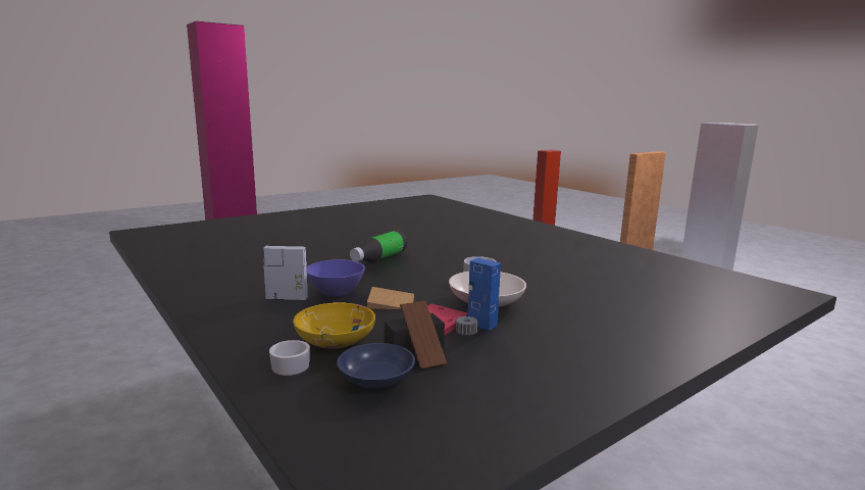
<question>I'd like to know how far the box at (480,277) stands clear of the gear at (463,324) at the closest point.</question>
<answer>0.6 centimetres</answer>
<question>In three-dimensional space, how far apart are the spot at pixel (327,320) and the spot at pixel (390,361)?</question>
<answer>16.3 centimetres</answer>
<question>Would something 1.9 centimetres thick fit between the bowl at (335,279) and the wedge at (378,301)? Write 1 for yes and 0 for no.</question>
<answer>1</answer>
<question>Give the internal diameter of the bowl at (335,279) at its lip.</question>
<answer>10.7 centimetres</answer>
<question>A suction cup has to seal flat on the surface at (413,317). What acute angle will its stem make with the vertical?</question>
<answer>41°</answer>
